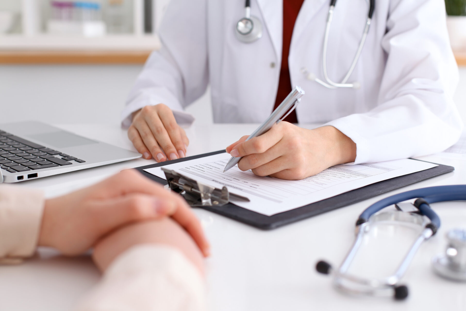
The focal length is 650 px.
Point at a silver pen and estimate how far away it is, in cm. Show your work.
Position in the image: (273, 119)
Edges: (223, 171), (301, 89)
Span in pixels = sqrt((301 - 223)^2 + (171 - 89)^2) = 113 px
Physical span: about 11.9 cm
Distance = focal length * physical span / span in pixels = 650 * 11.9 / 113 = 68.5 cm
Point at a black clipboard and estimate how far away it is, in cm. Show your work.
Position in the image: (308, 208)
Edges: (135, 168), (452, 168)
Span in pixels = 452 - 135 = 317 px
Physical span: about 30.6 cm
Distance = focal length * physical span / span in pixels = 650 * 30.6 / 317 = 62.7 cm
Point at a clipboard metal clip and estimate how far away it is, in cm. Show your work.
Position in the image: (199, 190)
Edges: (162, 169), (248, 201)
Span in pixels = sqrt((248 - 162)^2 + (201 - 169)^2) = 92 px
Physical span: about 9.1 cm
Distance = focal length * physical span / span in pixels = 650 * 9.1 / 92 = 64.3 cm
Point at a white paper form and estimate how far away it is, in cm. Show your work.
Position in the image: (289, 190)
Edges: (144, 169), (436, 165)
Span in pixels = sqrt((436 - 144)^2 + (169 - 165)^2) = 292 px
Physical span: about 31.6 cm
Distance = focal length * physical span / span in pixels = 650 * 31.6 / 292 = 70.3 cm
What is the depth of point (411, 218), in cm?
59.4
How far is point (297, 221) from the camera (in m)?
0.603
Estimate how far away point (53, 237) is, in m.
0.525
